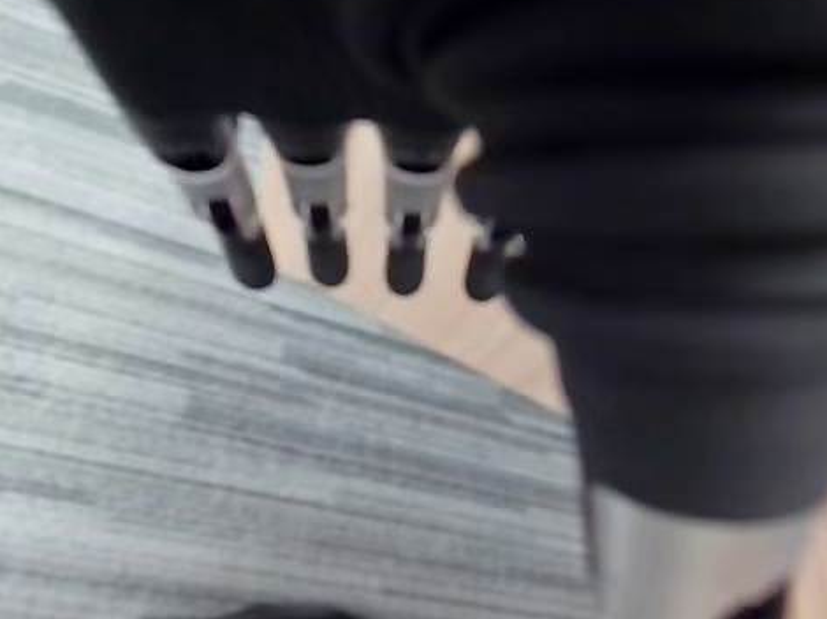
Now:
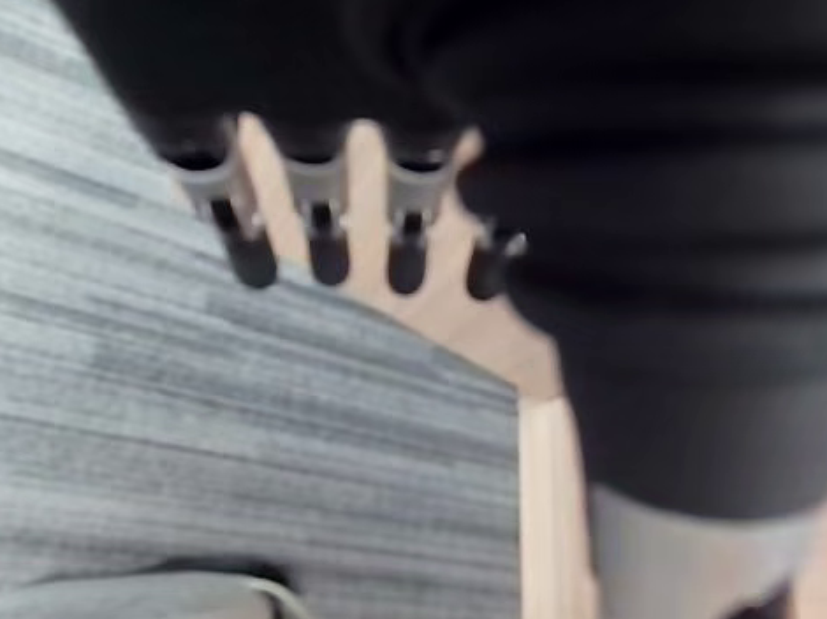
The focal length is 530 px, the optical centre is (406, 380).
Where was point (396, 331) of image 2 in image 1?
[464, 375]
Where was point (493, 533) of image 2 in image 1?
[569, 584]
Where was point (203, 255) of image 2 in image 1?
[278, 308]
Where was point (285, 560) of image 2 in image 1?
[362, 609]
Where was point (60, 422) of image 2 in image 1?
[154, 471]
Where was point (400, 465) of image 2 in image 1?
[472, 511]
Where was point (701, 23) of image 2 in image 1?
on the gripper
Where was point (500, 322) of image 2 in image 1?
hidden
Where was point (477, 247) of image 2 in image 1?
on the gripper
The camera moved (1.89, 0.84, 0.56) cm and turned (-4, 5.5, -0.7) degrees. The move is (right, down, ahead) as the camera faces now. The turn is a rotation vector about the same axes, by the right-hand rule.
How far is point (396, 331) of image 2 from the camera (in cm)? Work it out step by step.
Same point in image 1: (464, 375)
Lens distortion: small
Corrected for the turn = (464, 375) rotated by (4, -5.5, 0.7) degrees = (413, 338)
Disparity in x = 413 − 396 = 17 px
Pixels from centre = 413 − 406 = 7 px
Depth = (focal length × move right − pixels from centre × move ahead) ÷ disparity = (530 × 1.89 − 7 × 0.56) ÷ 17 = (1001.7 − 3.92) ÷ 17 = 997.78 ÷ 17 = 58.7 cm
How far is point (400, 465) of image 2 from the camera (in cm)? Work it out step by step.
Same point in image 1: (472, 511)
Lens distortion: small
Corrected for the turn = (472, 511) rotated by (4, -5.5, 0.7) degrees = (419, 472)
Disparity in x = 419 − 400 = 19 px
Pixels from centre = 419 − 406 = 13 px
Depth = (focal length × move right − pixels from centre × move ahead) ÷ disparity = (530 × 1.89 − 13 × 0.56) ÷ 19 = (1001.7 − 7.28) ÷ 19 = 994.42 ÷ 19 = 52.3 cm
